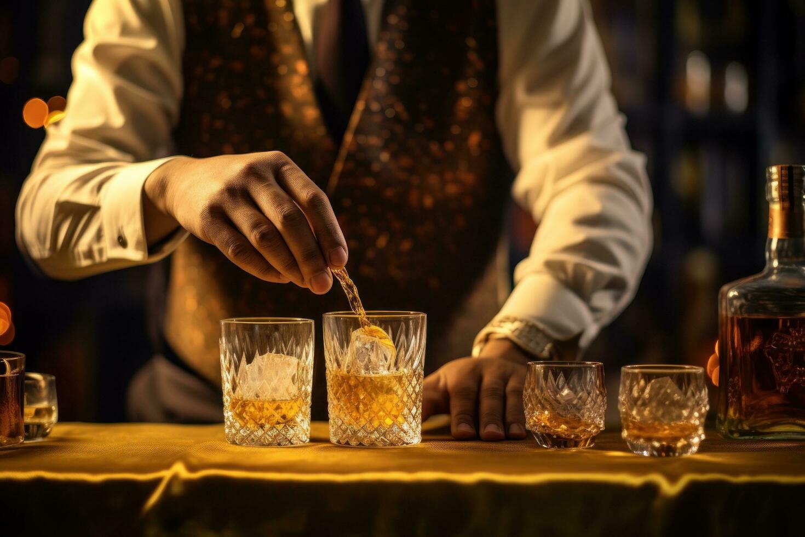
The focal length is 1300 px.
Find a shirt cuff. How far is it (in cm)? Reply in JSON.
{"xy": [547, 309], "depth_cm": 121.9}
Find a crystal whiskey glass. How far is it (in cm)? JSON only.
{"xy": [375, 377], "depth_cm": 91.6}
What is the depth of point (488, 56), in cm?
145.2
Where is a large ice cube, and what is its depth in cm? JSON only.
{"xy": [268, 377], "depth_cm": 91.8}
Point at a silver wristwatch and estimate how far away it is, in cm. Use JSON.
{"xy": [517, 337], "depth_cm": 116.1}
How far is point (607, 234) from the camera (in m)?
1.339
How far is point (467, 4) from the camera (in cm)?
143.5
